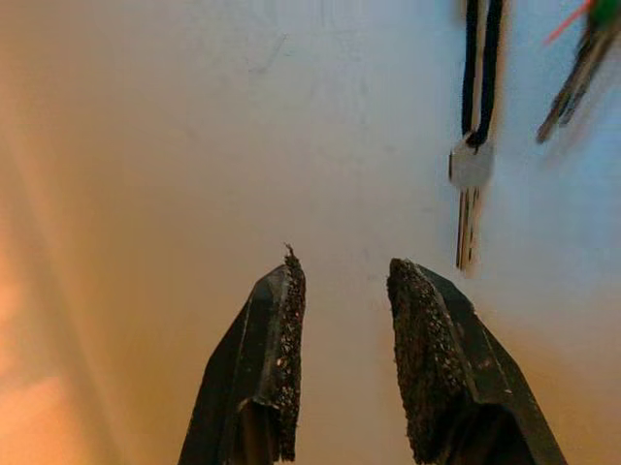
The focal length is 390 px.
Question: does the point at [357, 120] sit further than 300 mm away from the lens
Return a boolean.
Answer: False

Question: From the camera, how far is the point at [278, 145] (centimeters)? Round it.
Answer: Approximately 23 cm.

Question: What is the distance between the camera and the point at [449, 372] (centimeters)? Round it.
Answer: Approximately 7 cm.

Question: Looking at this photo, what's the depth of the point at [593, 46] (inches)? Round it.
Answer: Approximately 5 in.

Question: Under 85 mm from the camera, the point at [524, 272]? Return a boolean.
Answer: False

